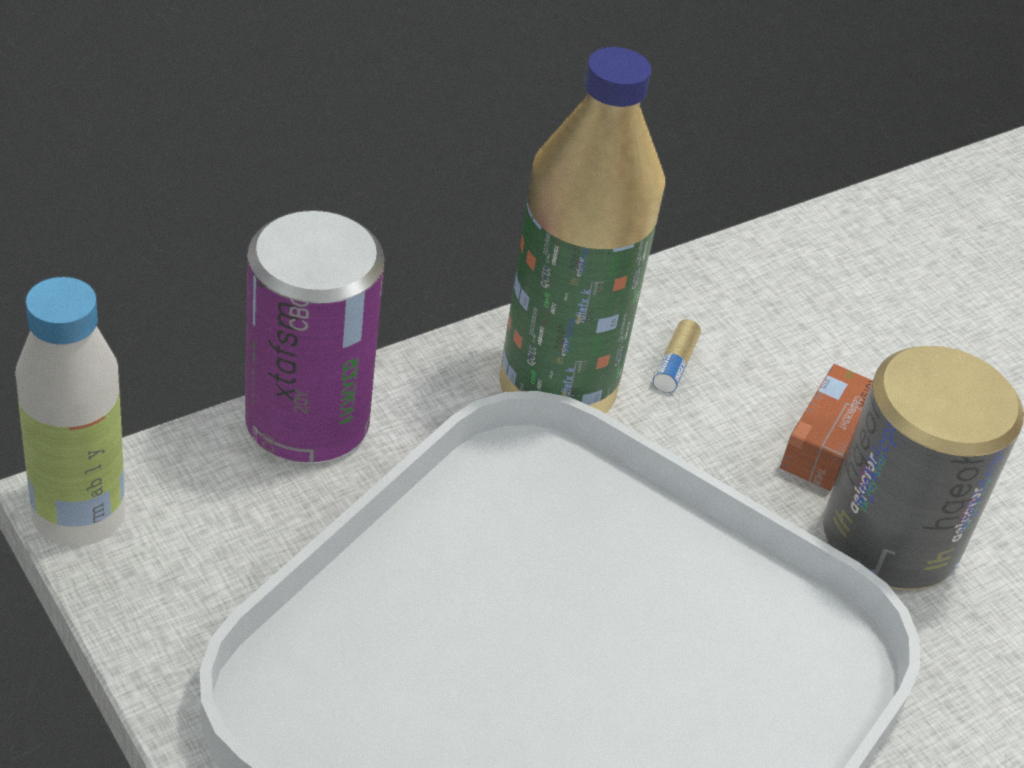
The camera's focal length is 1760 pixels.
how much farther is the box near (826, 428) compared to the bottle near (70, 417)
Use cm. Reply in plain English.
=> That's about 14 cm.
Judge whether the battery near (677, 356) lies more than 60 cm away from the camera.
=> Yep.
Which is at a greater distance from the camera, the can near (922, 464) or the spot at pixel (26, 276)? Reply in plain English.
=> The spot at pixel (26, 276), I'd say.
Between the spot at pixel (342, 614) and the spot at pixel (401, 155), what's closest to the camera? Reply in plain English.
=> The spot at pixel (342, 614) sits closer.
